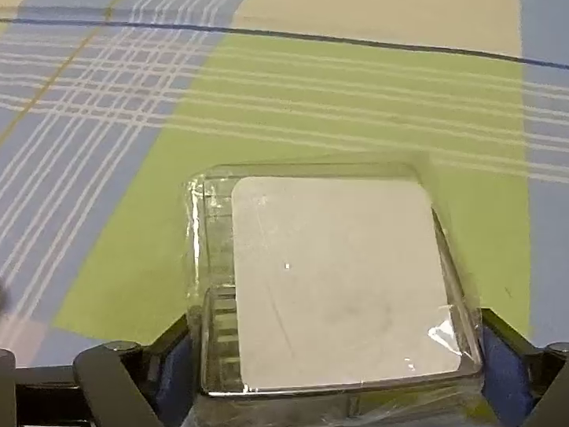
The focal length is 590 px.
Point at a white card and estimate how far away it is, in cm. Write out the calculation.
Pixel: (340, 288)
Edge pixels: (235, 285), (442, 271)
Apparent size = √((442 − 235)² + (285 − 271)²) = 207 px
Physical size ≈ 4.7 cm
Distance = focal length × physical size / apparent size = 590 × 4.7 / 207 = 13.4 cm
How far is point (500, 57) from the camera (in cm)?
27.0
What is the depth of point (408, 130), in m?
0.235
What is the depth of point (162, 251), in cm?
19.3
